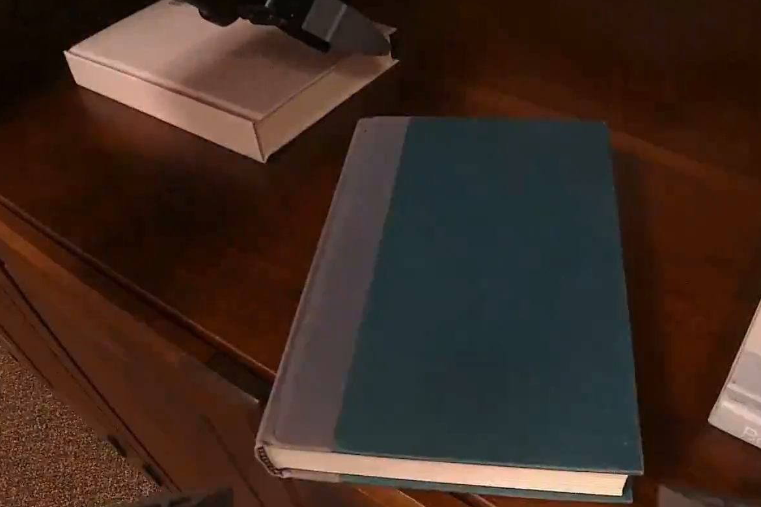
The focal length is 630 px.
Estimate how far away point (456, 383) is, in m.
0.28
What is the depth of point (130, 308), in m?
0.36
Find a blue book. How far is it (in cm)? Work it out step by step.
Pixel: (459, 355)
Endpoints: (302, 297), (628, 312)
Size in the image = √((628 − 302)² + (312 − 297)²) = 326 px
Actual size ≈ 15.9 cm
Depth = focal length × actual size / size in the image = 630 × 15.9 / 326 = 30.7 cm
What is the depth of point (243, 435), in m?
0.36
